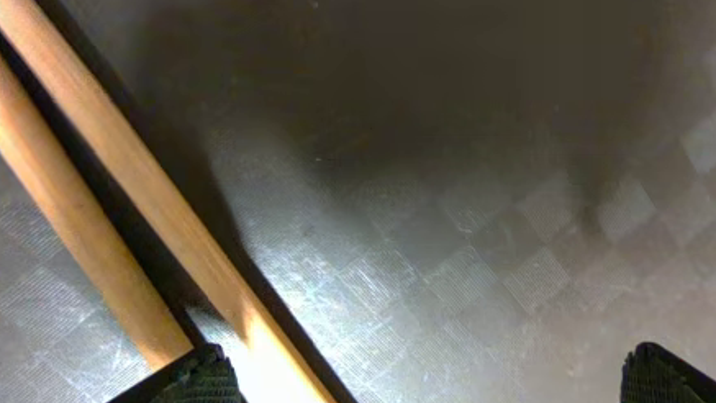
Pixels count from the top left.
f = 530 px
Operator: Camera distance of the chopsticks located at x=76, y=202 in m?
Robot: 0.097 m
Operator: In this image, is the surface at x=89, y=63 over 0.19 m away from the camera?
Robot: No
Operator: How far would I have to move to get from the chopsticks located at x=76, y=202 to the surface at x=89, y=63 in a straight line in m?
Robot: 0.024 m
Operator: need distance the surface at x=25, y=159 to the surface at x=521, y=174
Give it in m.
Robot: 0.089 m
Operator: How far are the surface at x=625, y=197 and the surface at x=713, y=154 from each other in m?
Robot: 0.023 m
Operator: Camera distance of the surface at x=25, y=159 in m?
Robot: 0.094 m
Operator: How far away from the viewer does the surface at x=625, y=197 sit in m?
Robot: 0.110 m
